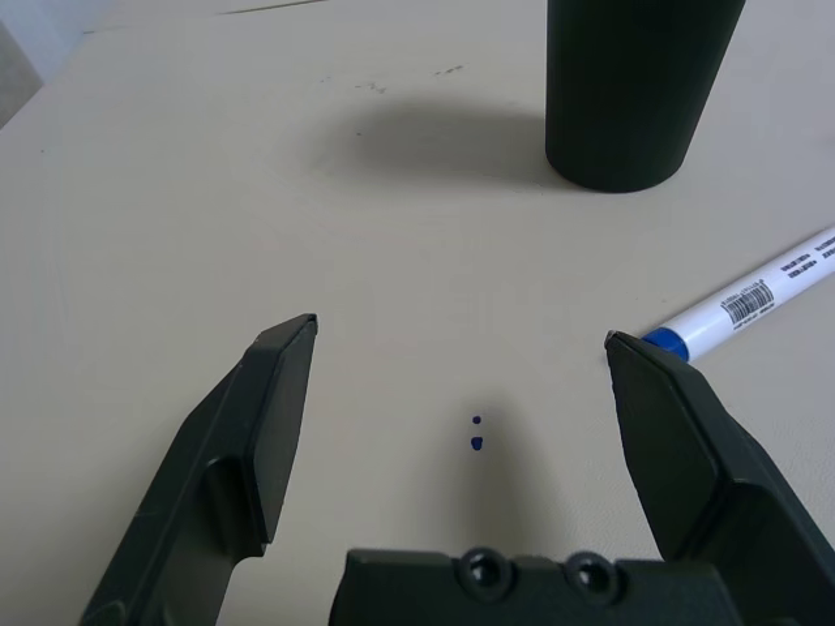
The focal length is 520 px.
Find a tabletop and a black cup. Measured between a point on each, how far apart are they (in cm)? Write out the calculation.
Tabletop: pixel (158, 171), depth: about 28.8 cm
Black cup: pixel (633, 85), depth: about 19.0 cm
Gap in the image plane: about 22.5 cm
Depth gap = 28.8 - 19.0 = 9.8 cm
Straight-line distance = sqrt(gap in the image plane^2 + depth gap^2) = sqrt(22.5^2 + 9.8^2) = 24.5 cm
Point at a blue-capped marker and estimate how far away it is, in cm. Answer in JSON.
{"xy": [750, 304], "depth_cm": 16.8}
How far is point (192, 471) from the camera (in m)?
0.076
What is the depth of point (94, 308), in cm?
21.5
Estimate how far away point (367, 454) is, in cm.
15.4
